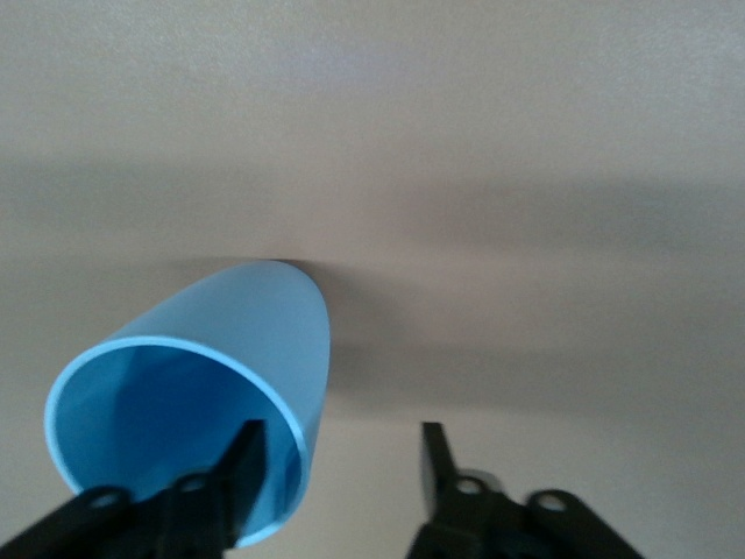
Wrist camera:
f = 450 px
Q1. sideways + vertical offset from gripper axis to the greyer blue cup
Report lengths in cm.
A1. Needs 7.5 centimeters to the left and 1.1 centimeters up to point at the greyer blue cup.

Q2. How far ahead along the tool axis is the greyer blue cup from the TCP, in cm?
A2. 0.6 centimeters from the fingertips.

